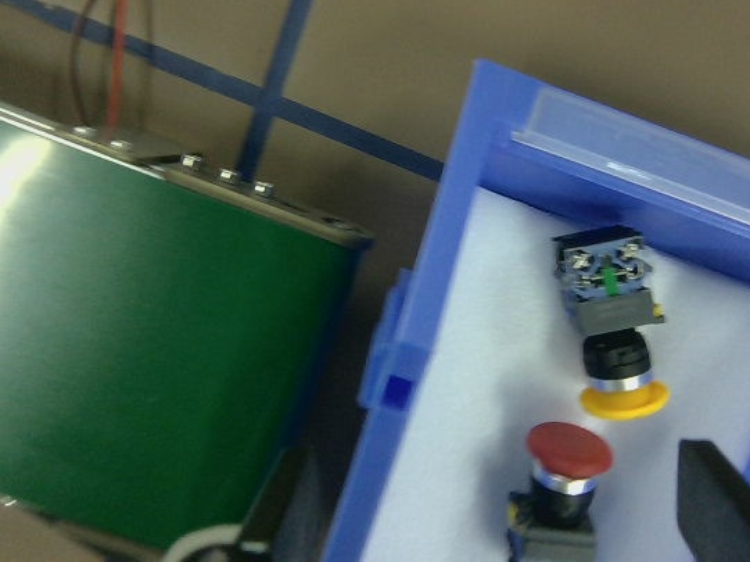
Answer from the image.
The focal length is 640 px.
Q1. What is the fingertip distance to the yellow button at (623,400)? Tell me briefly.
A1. approx 143 mm

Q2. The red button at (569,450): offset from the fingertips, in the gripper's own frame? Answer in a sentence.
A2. Move 41 mm right, 52 mm down and 117 mm forward.

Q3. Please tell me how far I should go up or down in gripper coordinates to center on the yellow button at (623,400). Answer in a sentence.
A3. Shift 32 mm down.

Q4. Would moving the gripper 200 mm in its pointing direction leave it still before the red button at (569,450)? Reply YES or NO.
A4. NO

